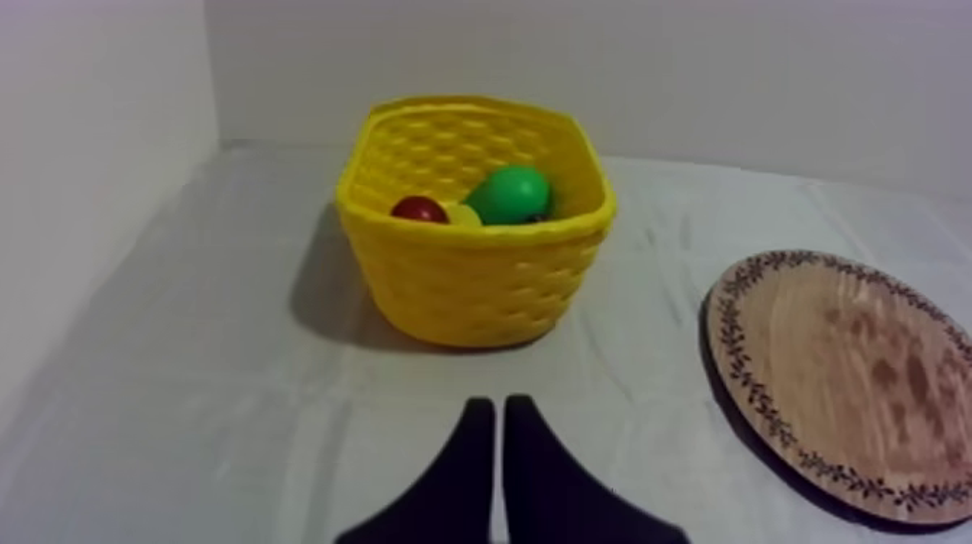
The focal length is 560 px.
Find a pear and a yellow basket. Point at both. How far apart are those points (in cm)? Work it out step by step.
Pear: pixel (511, 193), depth ≈ 45.8 cm
Yellow basket: pixel (478, 281), depth ≈ 33.2 cm
Difference in the image plane ≈ 7.6 cm
Depth difference = 45.8 - 33.2 = 12.6 cm
Straight-line distance = sqrt(difference in the image plane^2 + depth difference^2) = sqrt(7.6^2 + 12.6^2) = 14.7 cm
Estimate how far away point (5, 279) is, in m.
0.294
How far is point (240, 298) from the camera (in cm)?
41.9
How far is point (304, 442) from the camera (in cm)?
31.6
